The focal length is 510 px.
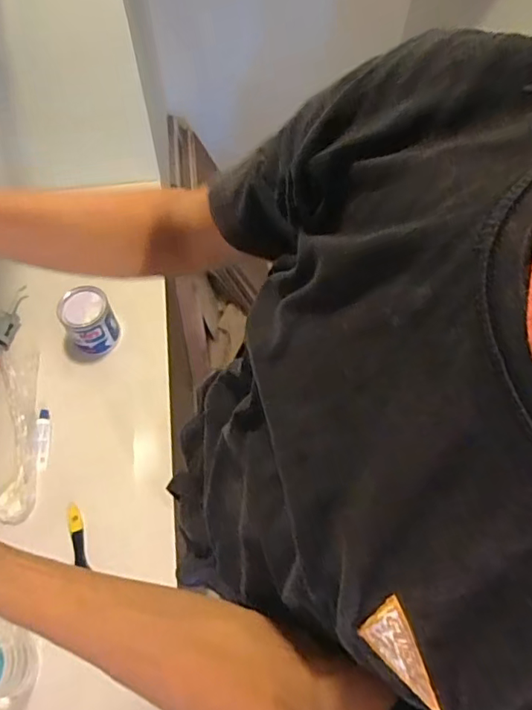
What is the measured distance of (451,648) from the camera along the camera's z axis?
210 millimetres

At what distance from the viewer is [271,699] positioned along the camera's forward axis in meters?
0.357

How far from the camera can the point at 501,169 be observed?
19.1 cm

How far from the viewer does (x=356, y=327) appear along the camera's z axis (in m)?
0.230

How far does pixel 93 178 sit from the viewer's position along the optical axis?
1374 mm

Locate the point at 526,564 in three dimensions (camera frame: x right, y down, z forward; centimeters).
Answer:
(8.2, 6.4, 18.0)

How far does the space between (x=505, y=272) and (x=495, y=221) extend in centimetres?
2.2

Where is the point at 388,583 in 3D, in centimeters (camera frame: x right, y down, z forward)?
(4.9, 8.9, 22.7)

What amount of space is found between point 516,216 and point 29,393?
1010 millimetres

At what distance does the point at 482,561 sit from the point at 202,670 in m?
0.252

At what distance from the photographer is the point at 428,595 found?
0.212 metres

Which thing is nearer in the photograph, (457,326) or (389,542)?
(457,326)

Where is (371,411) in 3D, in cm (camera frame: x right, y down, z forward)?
(4.5, 2.1, 22.7)

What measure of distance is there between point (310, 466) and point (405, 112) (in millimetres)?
176

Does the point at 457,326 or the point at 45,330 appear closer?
the point at 457,326

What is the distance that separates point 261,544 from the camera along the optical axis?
36.0 cm

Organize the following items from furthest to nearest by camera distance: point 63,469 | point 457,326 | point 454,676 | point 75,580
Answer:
point 63,469 > point 75,580 > point 454,676 > point 457,326

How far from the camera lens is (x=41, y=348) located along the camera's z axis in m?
1.075

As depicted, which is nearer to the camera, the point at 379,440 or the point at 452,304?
the point at 452,304

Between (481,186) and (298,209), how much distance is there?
3.94 inches

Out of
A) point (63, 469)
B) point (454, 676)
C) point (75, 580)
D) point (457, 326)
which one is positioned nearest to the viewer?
point (457, 326)

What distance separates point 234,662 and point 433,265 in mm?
306

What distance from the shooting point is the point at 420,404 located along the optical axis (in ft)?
0.665
